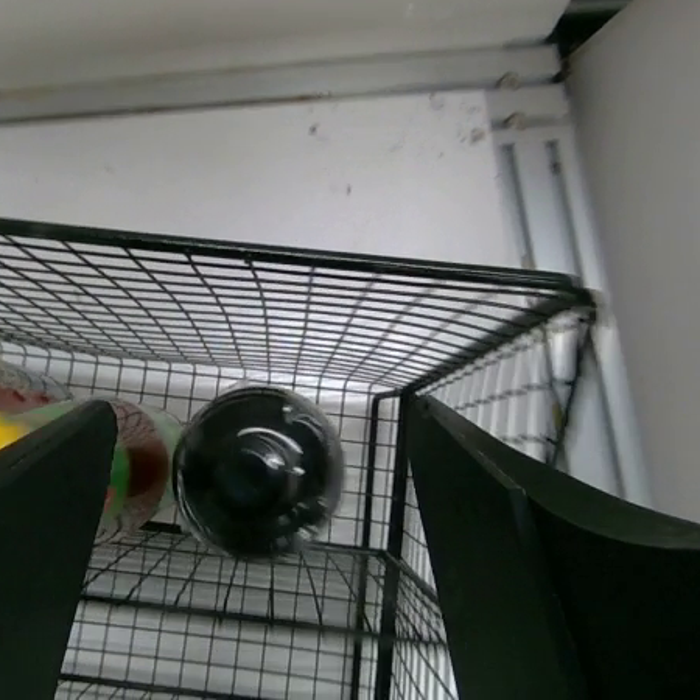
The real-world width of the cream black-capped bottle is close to six centimetres.
